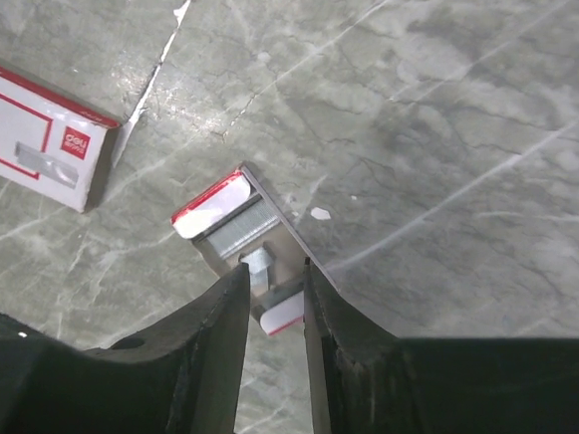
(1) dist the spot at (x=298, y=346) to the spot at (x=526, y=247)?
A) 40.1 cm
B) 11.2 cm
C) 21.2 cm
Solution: B
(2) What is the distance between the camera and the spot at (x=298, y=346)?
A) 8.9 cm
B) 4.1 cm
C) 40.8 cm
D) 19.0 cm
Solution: D
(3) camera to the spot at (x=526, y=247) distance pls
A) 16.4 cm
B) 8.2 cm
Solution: A
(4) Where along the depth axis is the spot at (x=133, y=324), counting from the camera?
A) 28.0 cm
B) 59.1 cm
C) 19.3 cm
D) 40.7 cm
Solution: C
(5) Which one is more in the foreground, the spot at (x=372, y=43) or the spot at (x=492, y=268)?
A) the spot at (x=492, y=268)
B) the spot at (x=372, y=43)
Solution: B
